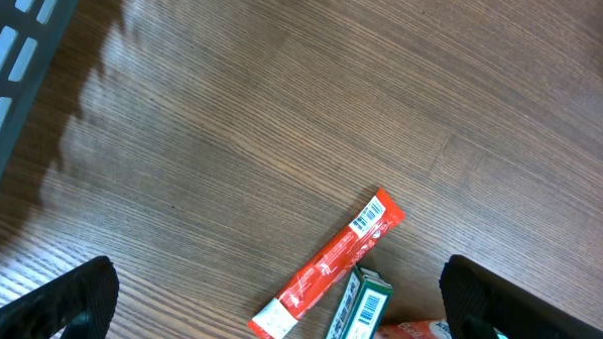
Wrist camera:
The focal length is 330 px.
How far above or below the gripper's pointing line does the grey basket at x=14, y=7 sit in the in-hand camera (centimeters)? Roughly is fine.
Up by 7 cm
How far to the left or right of where the gripper is pointing is the grey basket at x=14, y=7 (centimeters)? Roughly is fine.
Left by 13 cm
The red stick packet at x=382, y=214: nearer than 9 cm to the end effector's fingertips?
No
